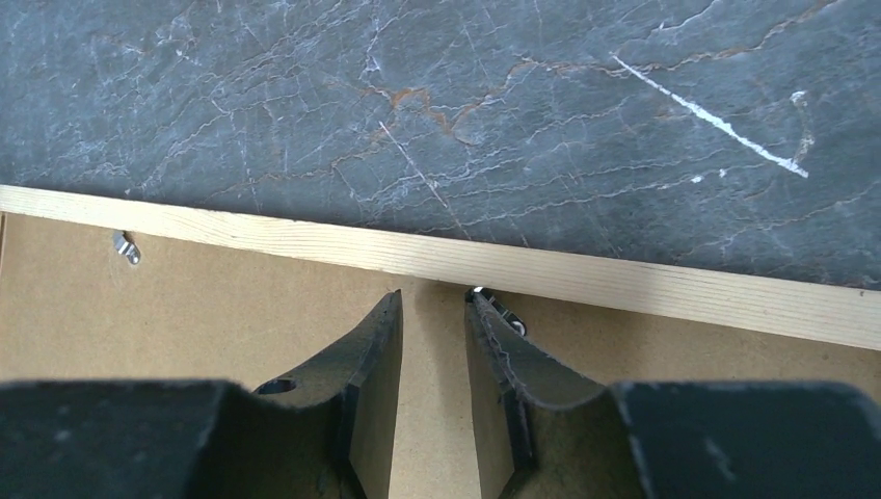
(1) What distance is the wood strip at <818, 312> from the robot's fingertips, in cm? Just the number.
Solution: 11.0
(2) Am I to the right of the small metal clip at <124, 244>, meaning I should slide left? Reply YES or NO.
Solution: YES
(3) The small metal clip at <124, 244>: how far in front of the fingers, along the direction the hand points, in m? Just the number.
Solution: 0.064
